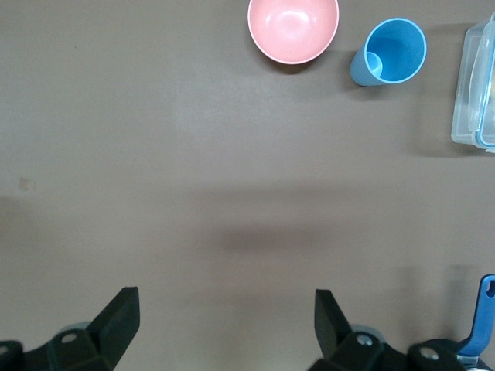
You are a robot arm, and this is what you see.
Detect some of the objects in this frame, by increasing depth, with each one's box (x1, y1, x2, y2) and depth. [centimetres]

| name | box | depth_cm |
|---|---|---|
| clear plastic container | [452, 13, 495, 153] | 45.0 |
| blue plastic cup | [350, 18, 427, 86] | 45.2 |
| pink bowl | [248, 0, 339, 64] | 48.4 |

